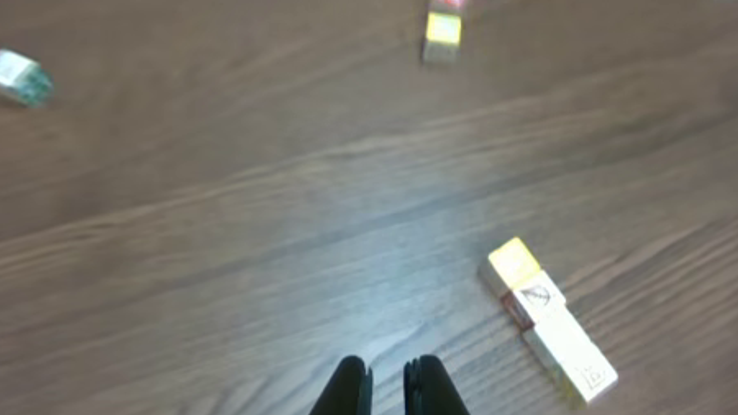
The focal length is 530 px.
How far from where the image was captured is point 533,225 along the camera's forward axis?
43.7 centimetres

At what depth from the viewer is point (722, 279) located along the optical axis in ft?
1.40

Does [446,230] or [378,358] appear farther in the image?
[446,230]

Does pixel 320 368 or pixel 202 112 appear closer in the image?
pixel 320 368

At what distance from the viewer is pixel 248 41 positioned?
0.49 meters

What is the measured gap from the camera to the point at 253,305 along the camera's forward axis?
15.82 inches

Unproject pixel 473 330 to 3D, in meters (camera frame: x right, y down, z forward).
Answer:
(0.079, 0.093, 0.402)

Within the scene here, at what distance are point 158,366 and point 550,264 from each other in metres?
0.30

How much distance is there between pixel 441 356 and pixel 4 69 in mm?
417

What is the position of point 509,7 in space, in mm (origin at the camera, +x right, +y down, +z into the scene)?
(140, -200, 523)

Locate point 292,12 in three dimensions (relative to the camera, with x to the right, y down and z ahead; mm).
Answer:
(-73, -187, 508)

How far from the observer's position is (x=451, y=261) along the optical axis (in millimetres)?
422

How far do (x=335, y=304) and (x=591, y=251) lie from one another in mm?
211

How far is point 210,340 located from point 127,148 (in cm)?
17.7

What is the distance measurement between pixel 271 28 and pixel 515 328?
34.4 centimetres

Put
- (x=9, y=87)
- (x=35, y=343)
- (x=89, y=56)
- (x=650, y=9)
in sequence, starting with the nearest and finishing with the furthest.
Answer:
(x=35, y=343) < (x=9, y=87) < (x=89, y=56) < (x=650, y=9)

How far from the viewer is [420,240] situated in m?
0.43

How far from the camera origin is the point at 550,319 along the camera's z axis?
37.6cm

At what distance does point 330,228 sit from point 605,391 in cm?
23.2

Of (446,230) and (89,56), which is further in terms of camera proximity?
(89,56)

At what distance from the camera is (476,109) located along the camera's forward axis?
47.6 centimetres

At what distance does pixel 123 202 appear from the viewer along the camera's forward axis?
428 mm

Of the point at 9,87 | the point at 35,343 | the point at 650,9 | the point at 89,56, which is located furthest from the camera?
the point at 650,9
